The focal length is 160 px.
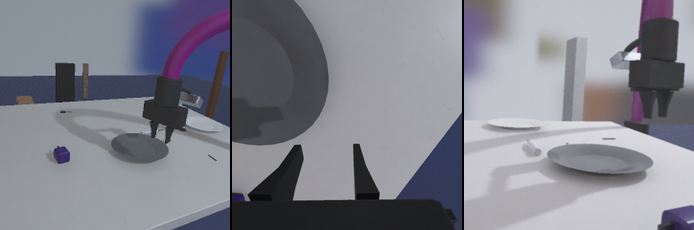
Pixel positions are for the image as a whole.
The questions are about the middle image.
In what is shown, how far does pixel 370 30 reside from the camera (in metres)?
0.163

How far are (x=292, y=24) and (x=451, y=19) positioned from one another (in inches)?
6.17

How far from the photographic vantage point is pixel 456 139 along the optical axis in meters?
1.105

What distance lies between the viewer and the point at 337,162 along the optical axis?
10.14 inches

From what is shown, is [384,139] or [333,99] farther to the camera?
[384,139]

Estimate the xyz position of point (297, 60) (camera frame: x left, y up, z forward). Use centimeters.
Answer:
(5.3, 5.8, 16.8)

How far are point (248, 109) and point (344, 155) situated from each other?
14.7 cm

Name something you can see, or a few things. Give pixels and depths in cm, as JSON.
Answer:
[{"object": "plate", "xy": [275, 72], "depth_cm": 17.8}]

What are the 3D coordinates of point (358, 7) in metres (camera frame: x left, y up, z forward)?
(-0.011, 0.103, 0.153)

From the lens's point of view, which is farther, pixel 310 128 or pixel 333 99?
pixel 310 128

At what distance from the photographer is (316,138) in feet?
0.760

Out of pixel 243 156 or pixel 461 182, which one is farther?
pixel 461 182

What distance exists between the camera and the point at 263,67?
175 mm

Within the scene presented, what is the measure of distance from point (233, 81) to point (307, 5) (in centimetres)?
11.8

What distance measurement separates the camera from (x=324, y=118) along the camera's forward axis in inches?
8.44

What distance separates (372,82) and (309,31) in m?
0.087

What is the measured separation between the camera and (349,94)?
0.650 ft

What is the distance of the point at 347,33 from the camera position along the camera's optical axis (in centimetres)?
16.4
